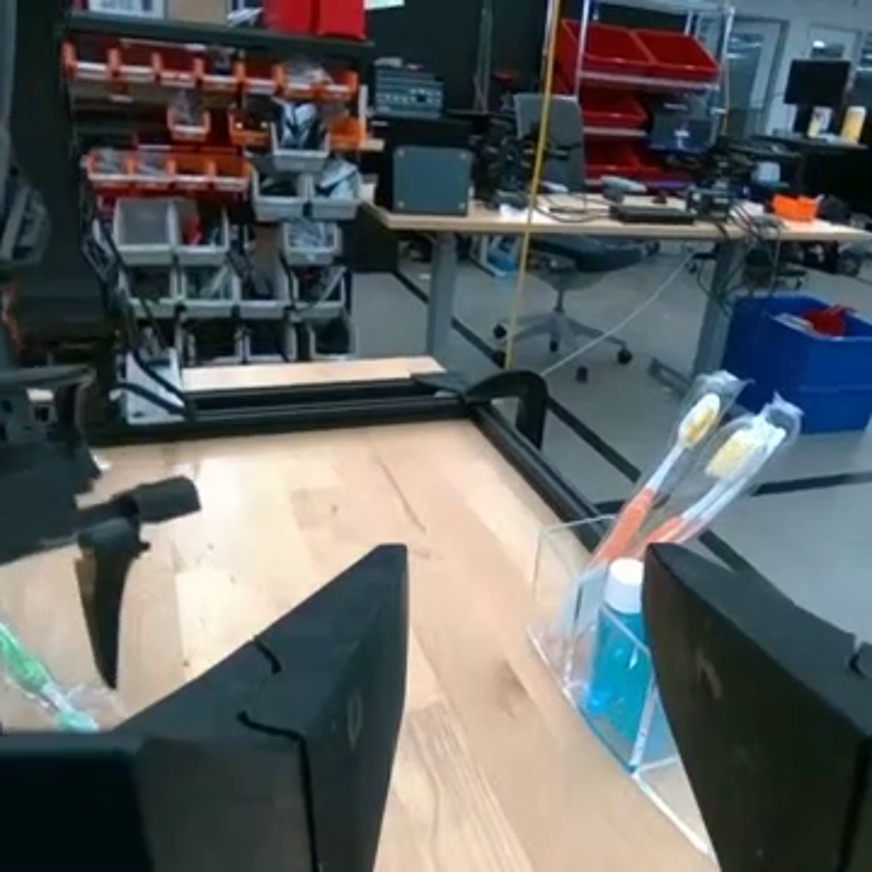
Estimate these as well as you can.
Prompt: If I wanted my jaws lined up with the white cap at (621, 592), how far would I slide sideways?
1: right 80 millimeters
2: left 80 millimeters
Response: 1

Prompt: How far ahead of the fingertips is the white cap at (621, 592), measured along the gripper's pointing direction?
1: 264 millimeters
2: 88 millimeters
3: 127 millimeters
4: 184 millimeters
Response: 1

